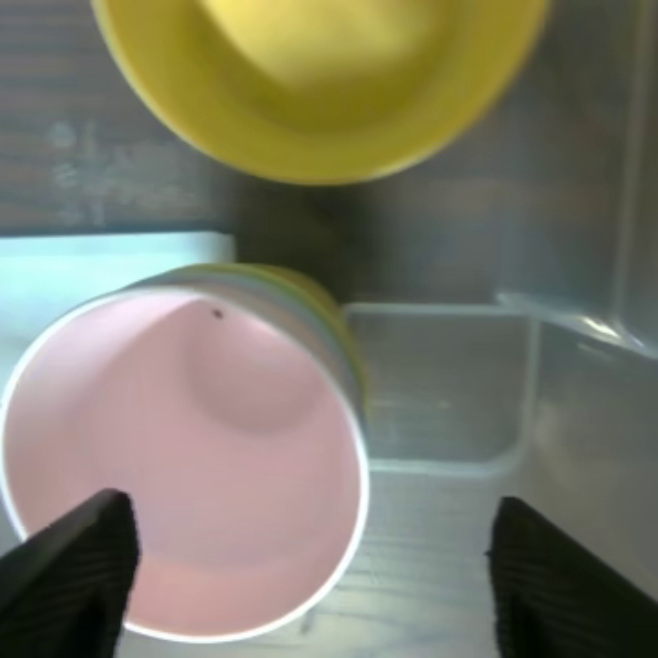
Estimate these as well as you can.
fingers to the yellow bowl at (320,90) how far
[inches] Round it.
Approximately 6 in.

